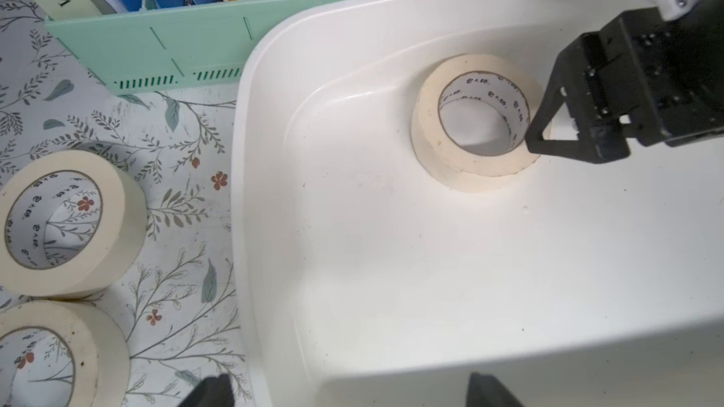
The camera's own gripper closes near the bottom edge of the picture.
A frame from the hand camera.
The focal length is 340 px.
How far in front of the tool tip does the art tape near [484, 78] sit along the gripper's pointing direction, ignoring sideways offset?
0.27 m
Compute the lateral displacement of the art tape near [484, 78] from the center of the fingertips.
Right: 0.13 m
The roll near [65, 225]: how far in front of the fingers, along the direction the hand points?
0.21 m
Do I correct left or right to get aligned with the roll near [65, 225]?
Left
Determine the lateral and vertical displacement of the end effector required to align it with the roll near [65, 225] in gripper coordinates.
Left: 0.26 m and down: 0.07 m
